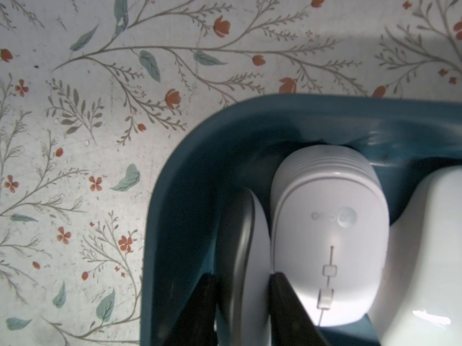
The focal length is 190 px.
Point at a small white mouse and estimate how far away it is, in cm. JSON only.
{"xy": [329, 233], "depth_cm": 9.3}
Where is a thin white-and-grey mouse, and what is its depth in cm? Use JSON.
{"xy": [245, 239], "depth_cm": 8.0}
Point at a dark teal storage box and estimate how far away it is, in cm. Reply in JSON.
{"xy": [172, 185], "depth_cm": 7.0}
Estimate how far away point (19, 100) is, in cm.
15.5
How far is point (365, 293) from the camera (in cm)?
9.9
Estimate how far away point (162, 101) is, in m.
0.135
